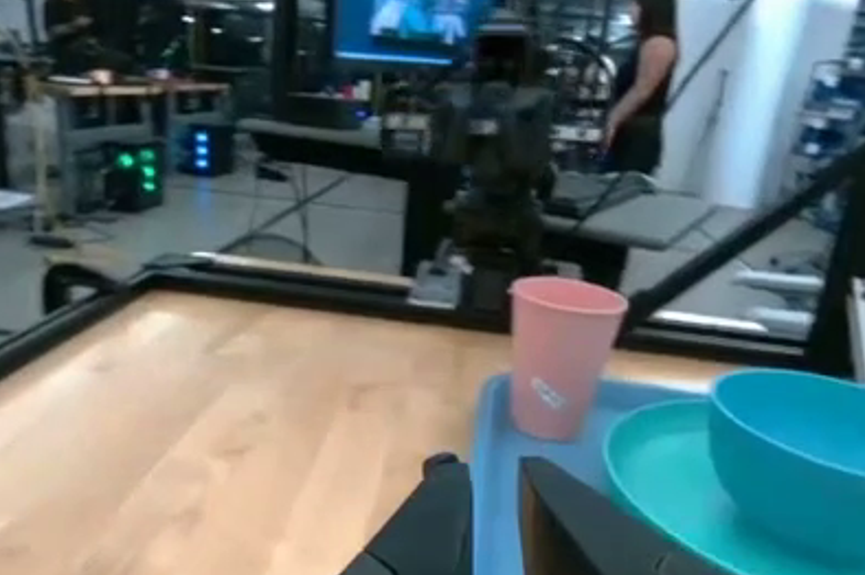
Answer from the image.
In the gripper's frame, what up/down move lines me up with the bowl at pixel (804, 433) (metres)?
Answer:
Go 0.15 m down.
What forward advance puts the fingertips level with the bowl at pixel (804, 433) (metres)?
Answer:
About 0.32 m, forward only.
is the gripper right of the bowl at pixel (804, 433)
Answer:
no
